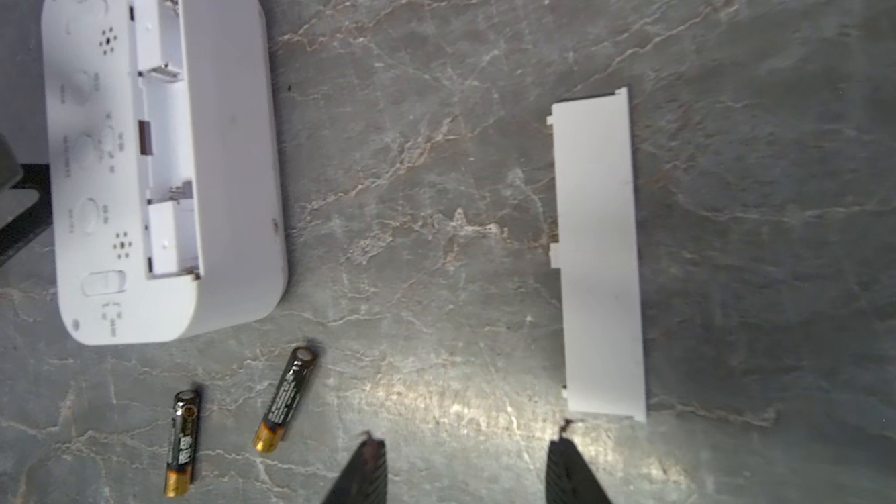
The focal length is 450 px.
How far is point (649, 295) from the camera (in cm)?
14.4
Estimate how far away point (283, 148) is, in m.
0.196
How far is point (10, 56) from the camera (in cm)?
27.0
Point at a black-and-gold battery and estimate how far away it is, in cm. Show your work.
Location: (183, 445)
Endpoints: (177, 496), (188, 390)
Apparent size = sqrt((188 - 177)^2 + (496 - 390)^2) = 107 px
Real size ≈ 4.6 cm
Depth = focal length * real size / apparent size = 450 * 4.6 / 107 = 19.3 cm
